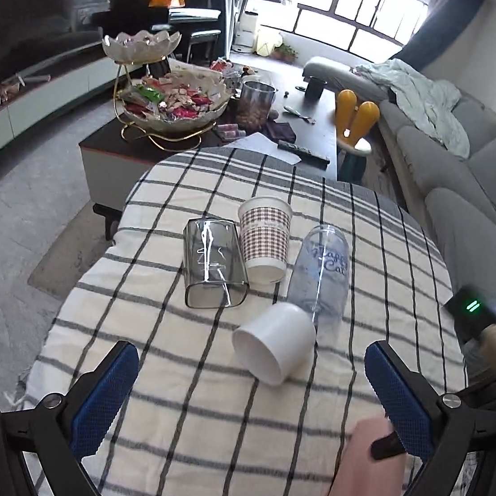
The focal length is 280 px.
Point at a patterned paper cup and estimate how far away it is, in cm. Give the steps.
Position in the image: (266, 217)
Endpoints: (265, 196), (265, 283)
Apparent span = 283 - 196 = 87 px
Actual span ≈ 11.0 cm
Depth = focal length × actual span / apparent span = 280 × 11.0 / 87 = 35.4 cm
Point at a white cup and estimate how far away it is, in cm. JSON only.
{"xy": [273, 344], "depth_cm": 23.5}
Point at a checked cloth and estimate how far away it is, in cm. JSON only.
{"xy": [208, 453], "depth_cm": 21.9}
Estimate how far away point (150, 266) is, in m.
0.326
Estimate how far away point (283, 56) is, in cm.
353.2
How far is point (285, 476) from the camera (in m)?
0.217
